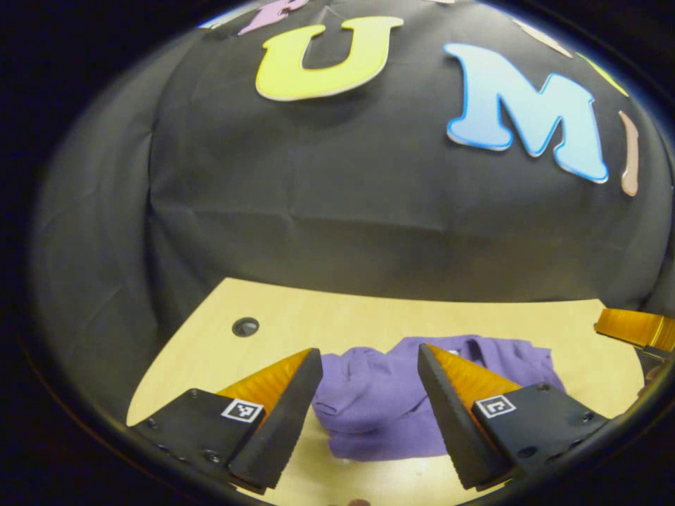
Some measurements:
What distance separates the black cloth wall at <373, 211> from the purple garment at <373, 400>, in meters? I'd say 0.38 m.
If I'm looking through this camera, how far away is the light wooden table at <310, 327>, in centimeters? 43 cm from the camera.
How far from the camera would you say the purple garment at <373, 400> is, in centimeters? 25 cm.
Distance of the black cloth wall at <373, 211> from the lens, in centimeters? Maybe 43 cm.
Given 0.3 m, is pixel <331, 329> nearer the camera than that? no
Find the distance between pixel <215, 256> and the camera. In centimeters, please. Looks like 62 cm.
